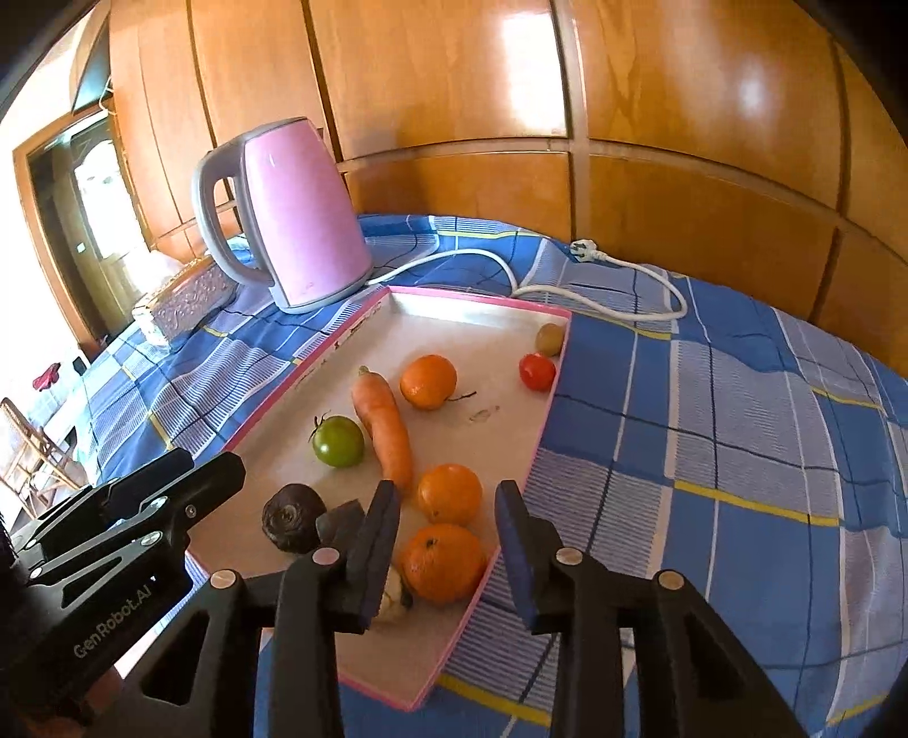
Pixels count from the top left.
To bring the orange located at column 442, row 562 to the blue checked cloth located at column 730, row 444, should the robot move it toward the left or the right side of the image?
=> right
To get to the green tomato located at column 339, row 444 in this view, which way must the red tomato located at column 537, row 370 slide, left or right?
=> left
State whether the orange located at column 442, row 562 lies to the right or left of the dark round fruit located at column 288, row 516 as seen in the image.
=> right
